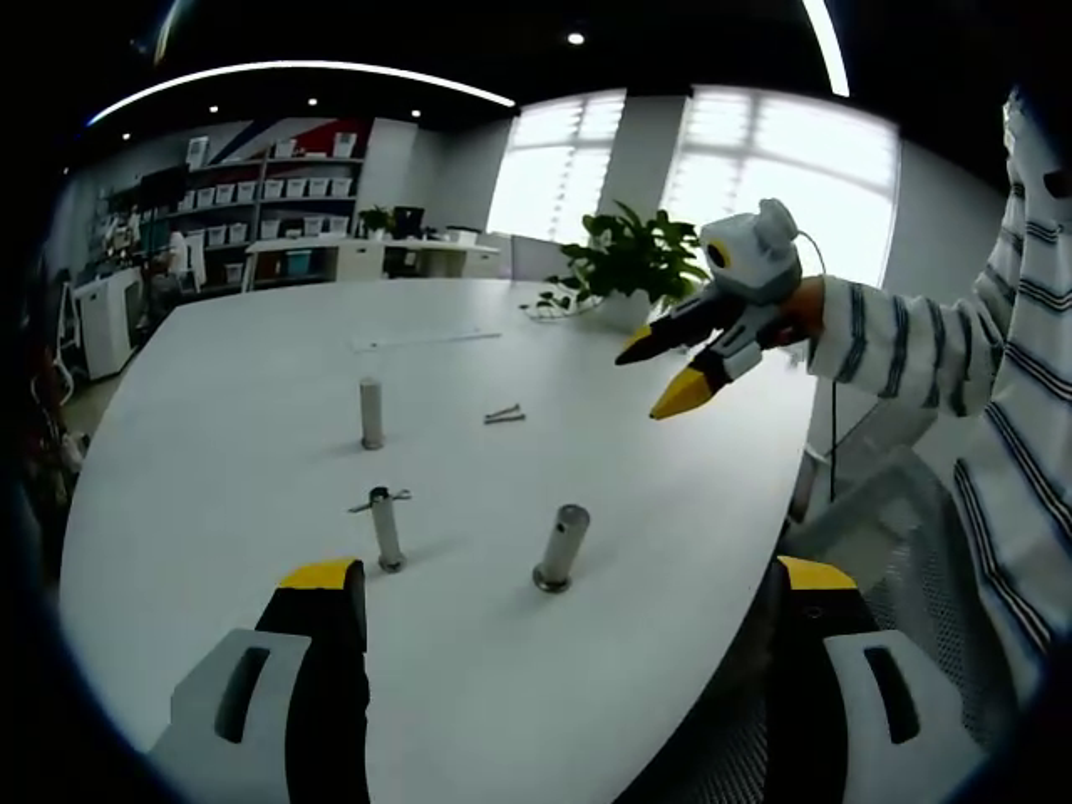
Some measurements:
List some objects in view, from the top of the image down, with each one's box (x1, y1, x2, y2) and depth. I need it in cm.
white storage bin: [332, 132, 357, 159]; 290.6 cm
white storage bin: [308, 178, 330, 198]; 301.8 cm
white storage bin: [330, 178, 353, 198]; 323.3 cm
green potted plant: [534, 201, 709, 332]; 86.9 cm
green potted plant: [358, 206, 392, 240]; 253.5 cm
white desk: [243, 236, 499, 291]; 223.9 cm

